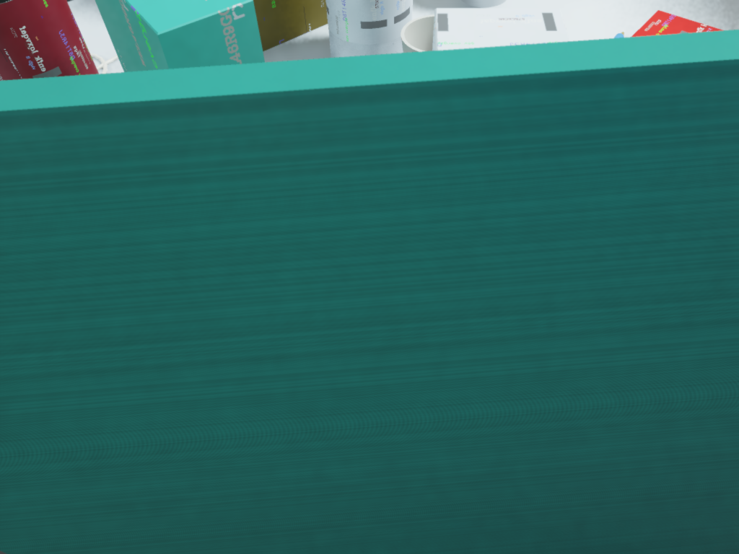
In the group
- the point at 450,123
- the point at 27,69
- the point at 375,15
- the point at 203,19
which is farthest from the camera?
the point at 375,15

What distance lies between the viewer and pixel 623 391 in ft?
1.460

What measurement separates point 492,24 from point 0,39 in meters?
0.378

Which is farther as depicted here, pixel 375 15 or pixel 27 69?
pixel 375 15

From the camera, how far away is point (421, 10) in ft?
2.318

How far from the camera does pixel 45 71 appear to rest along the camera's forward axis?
1.565 ft

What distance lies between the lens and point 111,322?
328 millimetres

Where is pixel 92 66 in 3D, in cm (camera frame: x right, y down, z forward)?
(-24.4, -18.5, 51.9)

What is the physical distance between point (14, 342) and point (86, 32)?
506mm

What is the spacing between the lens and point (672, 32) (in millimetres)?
591

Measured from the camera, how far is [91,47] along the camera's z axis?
680mm

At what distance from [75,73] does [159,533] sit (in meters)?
0.472

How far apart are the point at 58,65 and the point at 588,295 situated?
1.459ft

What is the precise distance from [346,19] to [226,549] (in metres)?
0.613

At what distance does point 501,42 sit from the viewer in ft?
0.919

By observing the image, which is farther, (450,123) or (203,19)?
(203,19)

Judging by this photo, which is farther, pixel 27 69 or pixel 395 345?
pixel 27 69

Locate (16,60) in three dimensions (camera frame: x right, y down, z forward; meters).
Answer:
(-0.276, -0.169, 0.462)

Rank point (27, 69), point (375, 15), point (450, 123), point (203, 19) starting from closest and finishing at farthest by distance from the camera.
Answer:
1. point (450, 123)
2. point (203, 19)
3. point (27, 69)
4. point (375, 15)

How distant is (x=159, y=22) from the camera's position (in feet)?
1.089

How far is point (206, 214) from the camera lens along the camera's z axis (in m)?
0.268

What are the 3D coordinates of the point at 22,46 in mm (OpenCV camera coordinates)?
(-268, -178, 456)

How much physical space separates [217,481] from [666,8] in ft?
2.339
